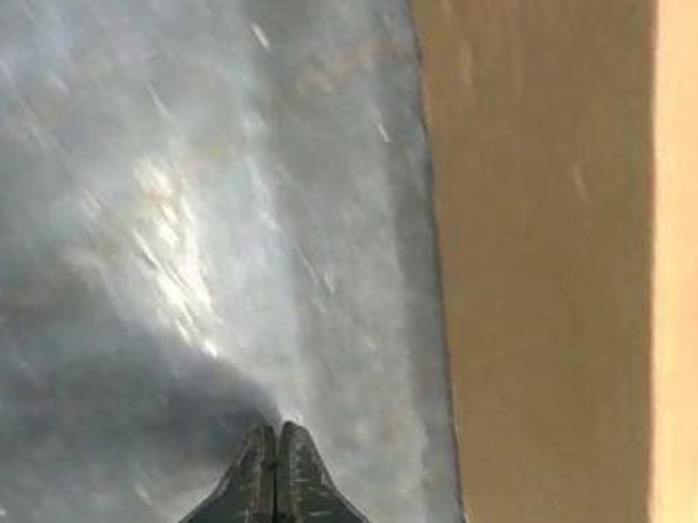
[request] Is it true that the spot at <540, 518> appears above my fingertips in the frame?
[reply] No.
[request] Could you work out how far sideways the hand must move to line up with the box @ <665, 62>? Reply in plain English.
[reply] My estimate is 52 millimeters to the right.
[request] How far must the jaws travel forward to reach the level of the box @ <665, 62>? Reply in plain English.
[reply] 11 millimeters more.
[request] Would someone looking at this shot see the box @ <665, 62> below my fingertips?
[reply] No.
